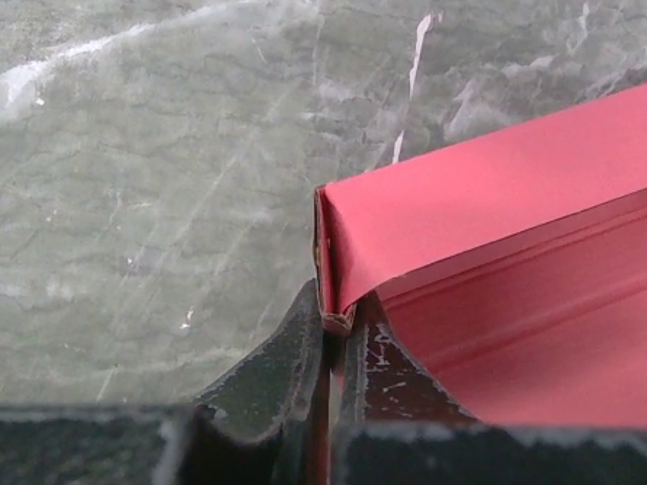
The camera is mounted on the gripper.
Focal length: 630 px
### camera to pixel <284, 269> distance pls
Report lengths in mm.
187

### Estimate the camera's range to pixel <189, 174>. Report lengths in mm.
188

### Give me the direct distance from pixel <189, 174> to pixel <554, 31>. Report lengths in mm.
128

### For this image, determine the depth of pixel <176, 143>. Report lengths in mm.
189

